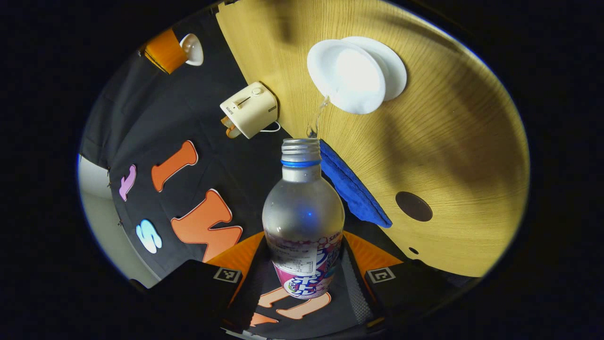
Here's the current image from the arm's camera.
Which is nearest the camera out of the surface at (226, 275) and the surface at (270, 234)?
the surface at (226, 275)
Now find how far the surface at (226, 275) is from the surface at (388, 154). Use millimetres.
around 242 mm
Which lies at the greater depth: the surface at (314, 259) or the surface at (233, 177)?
the surface at (233, 177)
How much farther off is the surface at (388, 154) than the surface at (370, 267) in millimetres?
around 125 mm
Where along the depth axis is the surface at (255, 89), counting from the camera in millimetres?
around 341 mm
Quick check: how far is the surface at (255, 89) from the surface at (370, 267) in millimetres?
around 455 mm
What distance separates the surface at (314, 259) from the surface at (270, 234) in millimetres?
around 37 mm
